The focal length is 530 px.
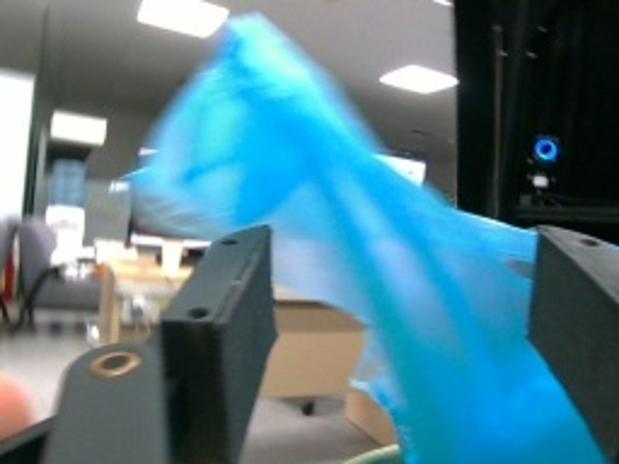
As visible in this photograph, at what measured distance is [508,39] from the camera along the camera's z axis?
1626 mm

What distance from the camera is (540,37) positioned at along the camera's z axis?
5.249 feet

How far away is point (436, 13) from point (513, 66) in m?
2.622

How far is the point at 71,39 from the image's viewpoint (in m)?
4.974

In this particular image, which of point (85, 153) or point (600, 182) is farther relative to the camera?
point (85, 153)

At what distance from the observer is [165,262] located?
1868 mm

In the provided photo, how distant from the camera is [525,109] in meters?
1.614

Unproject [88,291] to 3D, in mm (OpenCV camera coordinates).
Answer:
(-1449, 393, 3597)

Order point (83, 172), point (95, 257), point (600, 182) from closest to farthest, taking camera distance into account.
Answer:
point (600, 182) → point (95, 257) → point (83, 172)

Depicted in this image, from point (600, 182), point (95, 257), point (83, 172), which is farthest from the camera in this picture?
point (83, 172)

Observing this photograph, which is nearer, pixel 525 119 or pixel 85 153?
pixel 525 119

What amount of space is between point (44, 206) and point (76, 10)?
169.2 centimetres

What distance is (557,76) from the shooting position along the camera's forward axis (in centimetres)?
155.0

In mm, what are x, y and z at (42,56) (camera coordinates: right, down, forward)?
(-2344, -1547, 4854)

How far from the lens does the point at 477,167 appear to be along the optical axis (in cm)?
166.4

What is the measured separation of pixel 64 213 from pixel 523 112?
4.088m

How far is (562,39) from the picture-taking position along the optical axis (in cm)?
154.2

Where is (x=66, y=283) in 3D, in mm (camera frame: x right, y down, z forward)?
(-1591, 345, 3604)

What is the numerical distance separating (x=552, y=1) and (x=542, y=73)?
216mm

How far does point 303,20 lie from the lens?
426.3cm

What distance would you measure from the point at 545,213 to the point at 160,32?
4175 mm

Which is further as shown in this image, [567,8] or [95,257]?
[95,257]

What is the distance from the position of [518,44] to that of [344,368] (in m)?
1.280
